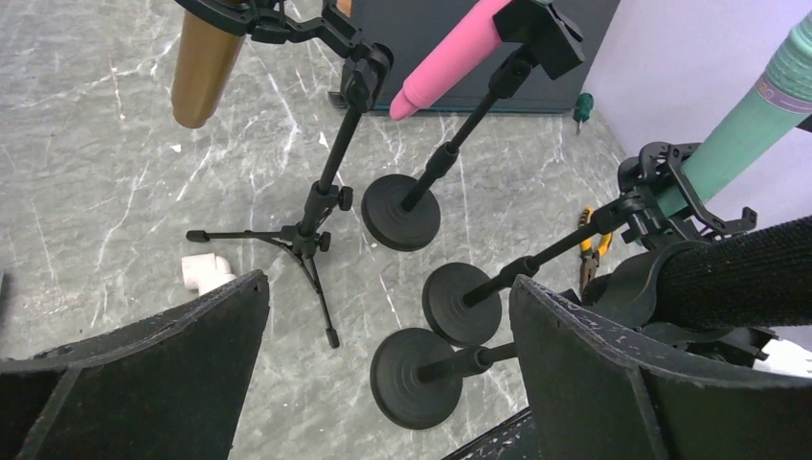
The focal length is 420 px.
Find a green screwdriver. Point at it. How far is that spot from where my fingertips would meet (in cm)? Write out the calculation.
Where the fingertips would meet: at (388, 281), depth ≈ 14.9 cm
Green screwdriver: at (584, 103), depth ≈ 79.4 cm
Forward = object depth - fingertip depth = 79.4 - 14.9 = 64.5 cm
Right of the fingertips ≈ 35.3 cm
Down from the fingertips ≈ -26.7 cm
Total distance = √(forward² + right² + down²) = √(64.5² + 35.3² + (-26.7)²) = 78.2 cm
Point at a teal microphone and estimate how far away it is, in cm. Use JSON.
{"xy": [774, 107], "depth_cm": 25.2}
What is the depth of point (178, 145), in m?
0.482
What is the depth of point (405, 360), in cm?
46.4
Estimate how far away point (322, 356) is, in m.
0.445
